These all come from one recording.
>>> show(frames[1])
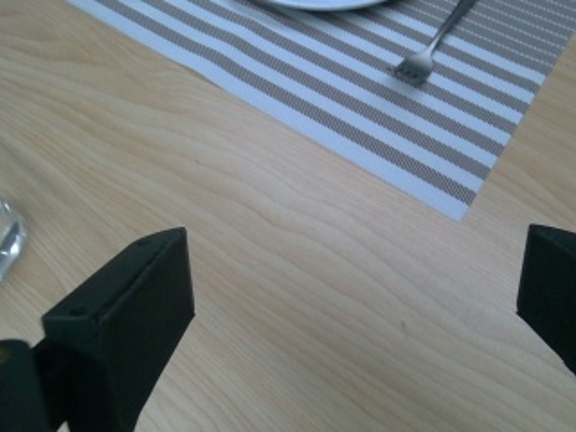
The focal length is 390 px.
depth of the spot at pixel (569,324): 75 millimeters
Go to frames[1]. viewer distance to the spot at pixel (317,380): 198 millimeters
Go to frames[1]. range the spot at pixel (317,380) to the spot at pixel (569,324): 143 millimeters
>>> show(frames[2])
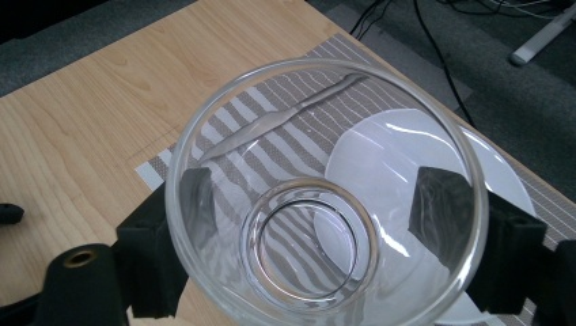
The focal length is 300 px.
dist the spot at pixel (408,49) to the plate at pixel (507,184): 1221 millimeters
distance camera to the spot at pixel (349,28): 1374 millimeters
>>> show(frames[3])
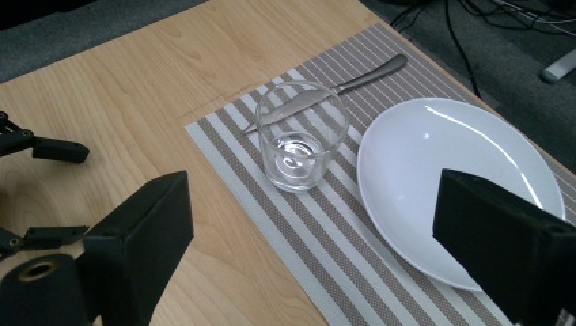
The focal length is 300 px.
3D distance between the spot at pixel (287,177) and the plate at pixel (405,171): 131 millimeters
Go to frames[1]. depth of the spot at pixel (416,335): 203 millimeters
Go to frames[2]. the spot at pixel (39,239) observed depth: 256 millimeters
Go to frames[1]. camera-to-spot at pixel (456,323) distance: 203 millimeters
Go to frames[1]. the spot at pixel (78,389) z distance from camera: 65 millimeters
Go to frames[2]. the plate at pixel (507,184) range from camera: 291 millimeters
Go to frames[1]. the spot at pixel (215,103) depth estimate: 289 millimeters
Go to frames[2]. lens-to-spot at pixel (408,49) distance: 1337 millimeters
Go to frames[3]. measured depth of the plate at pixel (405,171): 307 millimeters
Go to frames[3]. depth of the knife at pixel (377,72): 362 millimeters
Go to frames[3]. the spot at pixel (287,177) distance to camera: 261 millimeters
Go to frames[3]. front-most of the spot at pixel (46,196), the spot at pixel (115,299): The spot at pixel (115,299)
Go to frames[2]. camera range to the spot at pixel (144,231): 64 millimeters
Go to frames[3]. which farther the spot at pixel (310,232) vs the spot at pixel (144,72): The spot at pixel (144,72)
